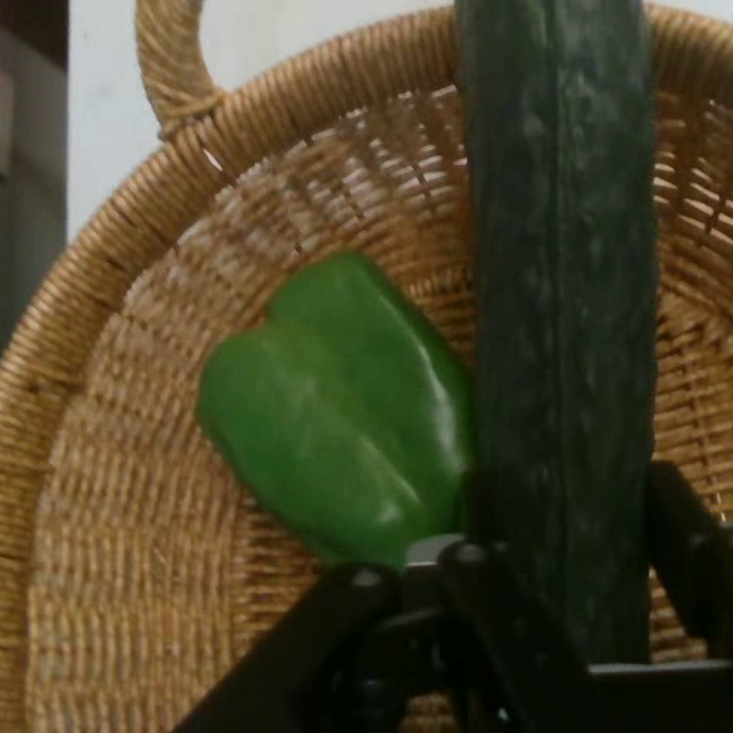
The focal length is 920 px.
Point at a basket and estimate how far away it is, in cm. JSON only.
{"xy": [101, 460], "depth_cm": 27.2}
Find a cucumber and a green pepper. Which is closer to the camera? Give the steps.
Cucumber: at (565, 306), depth ~ 16.8 cm
Green pepper: at (336, 414), depth ~ 21.6 cm
Depths: 16.8 < 21.6
Answer: cucumber
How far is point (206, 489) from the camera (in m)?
0.289
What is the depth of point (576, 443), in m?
0.169
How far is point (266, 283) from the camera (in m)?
0.287
